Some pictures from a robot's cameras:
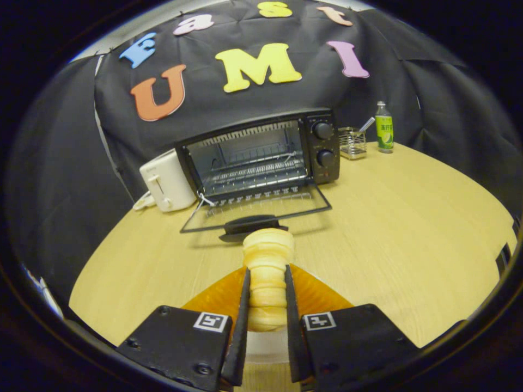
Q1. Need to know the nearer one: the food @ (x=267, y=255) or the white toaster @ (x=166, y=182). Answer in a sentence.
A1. The food is closest.

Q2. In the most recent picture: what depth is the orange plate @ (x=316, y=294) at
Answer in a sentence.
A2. Its depth is about 8.9 centimeters.

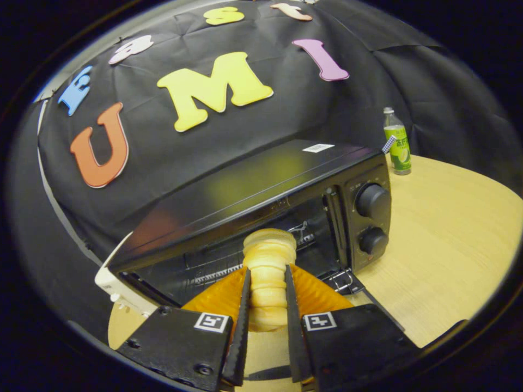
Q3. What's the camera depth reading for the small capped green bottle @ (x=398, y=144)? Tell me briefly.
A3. 32.3 centimeters.

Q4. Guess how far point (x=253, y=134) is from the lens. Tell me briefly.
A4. About 50.0 centimeters from the camera.

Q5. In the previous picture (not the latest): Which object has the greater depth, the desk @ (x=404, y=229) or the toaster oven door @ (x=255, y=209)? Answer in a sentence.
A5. The toaster oven door is farther.

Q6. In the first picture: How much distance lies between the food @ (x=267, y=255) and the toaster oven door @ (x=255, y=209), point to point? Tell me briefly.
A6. Somewhere around 23.4 centimeters.

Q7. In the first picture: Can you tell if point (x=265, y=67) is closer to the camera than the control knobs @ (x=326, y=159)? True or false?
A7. false

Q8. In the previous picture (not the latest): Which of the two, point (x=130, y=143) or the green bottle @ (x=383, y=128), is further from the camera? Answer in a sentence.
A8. Point (x=130, y=143) is deeper.

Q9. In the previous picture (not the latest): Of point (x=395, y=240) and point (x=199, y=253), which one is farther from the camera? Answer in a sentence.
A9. My answer is point (x=199, y=253).

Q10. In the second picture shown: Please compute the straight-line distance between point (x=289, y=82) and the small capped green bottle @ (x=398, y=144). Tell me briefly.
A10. 41.4 centimeters or so.

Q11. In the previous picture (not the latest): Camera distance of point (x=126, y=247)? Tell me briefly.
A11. 32.6 centimeters or so.

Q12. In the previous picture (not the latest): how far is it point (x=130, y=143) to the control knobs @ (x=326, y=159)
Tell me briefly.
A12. About 90.9 centimeters, straight-line.

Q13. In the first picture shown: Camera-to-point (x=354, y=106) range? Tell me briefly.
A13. Approximately 62.2 centimeters.

